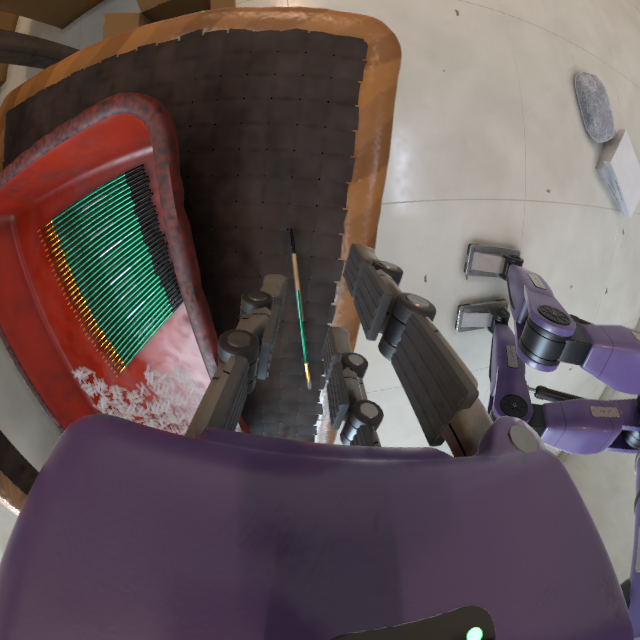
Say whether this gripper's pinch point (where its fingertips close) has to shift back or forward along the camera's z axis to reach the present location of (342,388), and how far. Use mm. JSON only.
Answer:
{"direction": "back", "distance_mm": 20}

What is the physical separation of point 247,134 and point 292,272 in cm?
13.6

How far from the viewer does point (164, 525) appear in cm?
1.9

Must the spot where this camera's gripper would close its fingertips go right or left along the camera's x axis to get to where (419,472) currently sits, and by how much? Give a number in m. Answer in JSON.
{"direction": "right", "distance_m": 0.018}

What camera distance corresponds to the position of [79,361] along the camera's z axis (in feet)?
0.99

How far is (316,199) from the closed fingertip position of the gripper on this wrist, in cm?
13.1

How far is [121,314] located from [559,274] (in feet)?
4.18

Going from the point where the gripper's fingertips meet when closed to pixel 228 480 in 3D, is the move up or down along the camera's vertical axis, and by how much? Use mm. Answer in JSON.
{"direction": "down", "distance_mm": 21}

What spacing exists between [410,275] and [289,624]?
82.7 centimetres

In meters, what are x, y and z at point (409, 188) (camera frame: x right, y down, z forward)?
(0.236, -0.347, 0.653)

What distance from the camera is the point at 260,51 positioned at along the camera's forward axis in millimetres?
155

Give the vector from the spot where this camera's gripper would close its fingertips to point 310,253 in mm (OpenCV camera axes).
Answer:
(-4, -58, 107)

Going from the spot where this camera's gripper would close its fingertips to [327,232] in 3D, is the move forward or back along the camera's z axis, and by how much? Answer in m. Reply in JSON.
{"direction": "forward", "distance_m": 0.098}

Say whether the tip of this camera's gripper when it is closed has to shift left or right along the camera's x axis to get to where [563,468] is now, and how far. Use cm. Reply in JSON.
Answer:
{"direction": "right", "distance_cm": 5.0}

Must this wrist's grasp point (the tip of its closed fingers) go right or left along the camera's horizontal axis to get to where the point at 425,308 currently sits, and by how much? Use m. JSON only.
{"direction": "right", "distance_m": 0.039}

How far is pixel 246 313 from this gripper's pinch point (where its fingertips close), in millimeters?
37

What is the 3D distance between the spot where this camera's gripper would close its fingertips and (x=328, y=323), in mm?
148

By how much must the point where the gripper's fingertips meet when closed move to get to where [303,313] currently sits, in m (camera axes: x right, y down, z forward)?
(-0.012, -0.003, 0.139)

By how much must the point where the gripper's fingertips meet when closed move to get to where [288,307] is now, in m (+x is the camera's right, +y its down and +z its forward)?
(-0.027, -0.009, 0.134)

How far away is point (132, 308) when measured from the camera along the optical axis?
0.26 m
